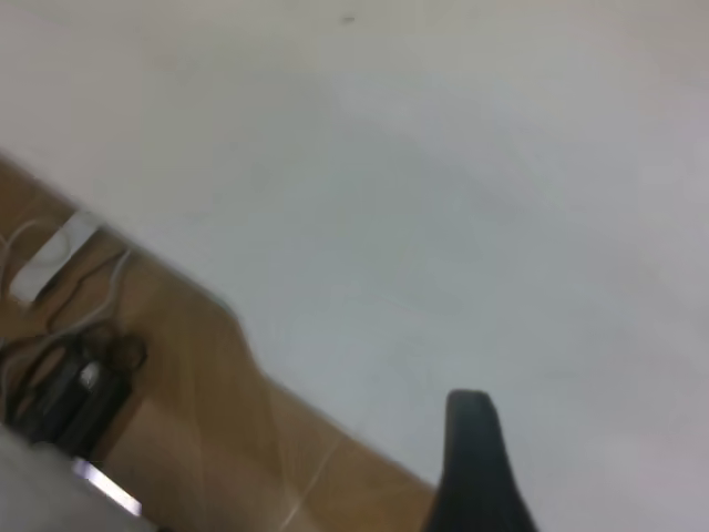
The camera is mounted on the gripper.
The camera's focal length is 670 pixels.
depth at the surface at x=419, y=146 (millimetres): 502
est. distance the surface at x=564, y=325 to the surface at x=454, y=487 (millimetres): 375
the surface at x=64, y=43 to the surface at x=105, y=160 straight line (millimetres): 117
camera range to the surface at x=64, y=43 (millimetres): 539
